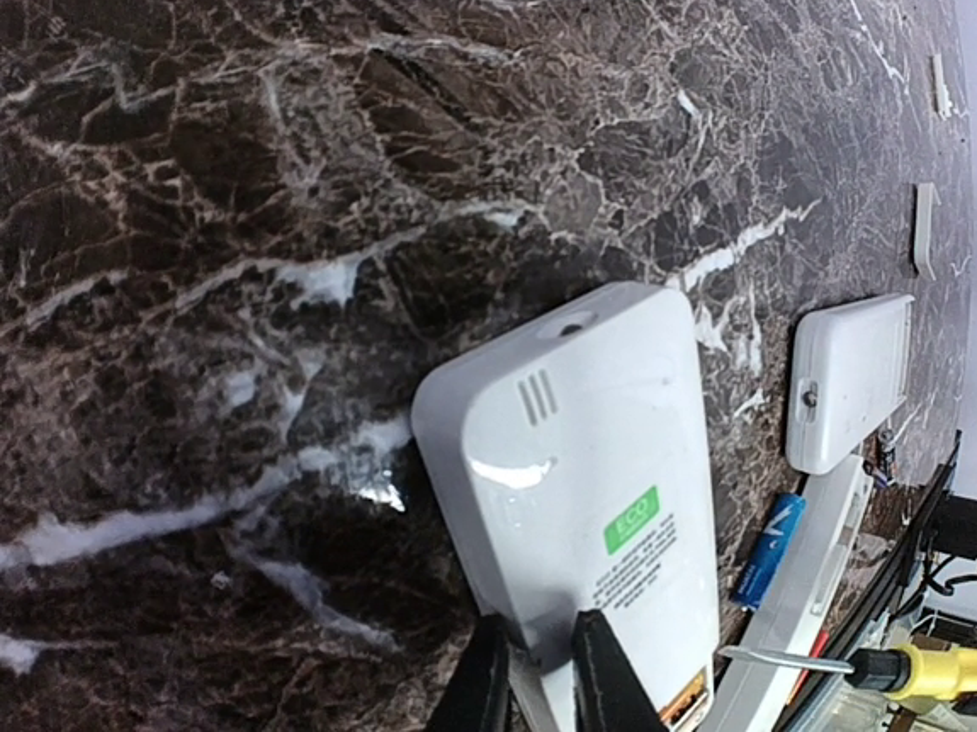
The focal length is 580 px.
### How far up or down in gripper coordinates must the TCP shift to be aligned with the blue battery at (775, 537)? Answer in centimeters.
You'd move 4.8 centimeters down.

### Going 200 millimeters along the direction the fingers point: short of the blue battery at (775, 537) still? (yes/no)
No.

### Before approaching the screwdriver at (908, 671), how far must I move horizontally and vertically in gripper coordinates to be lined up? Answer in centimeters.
You'd move 11.4 centimeters to the right and 6.3 centimeters down.

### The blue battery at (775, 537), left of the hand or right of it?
It's right for the blue battery at (775, 537).

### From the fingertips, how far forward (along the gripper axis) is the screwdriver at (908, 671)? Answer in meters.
0.015 meters more.

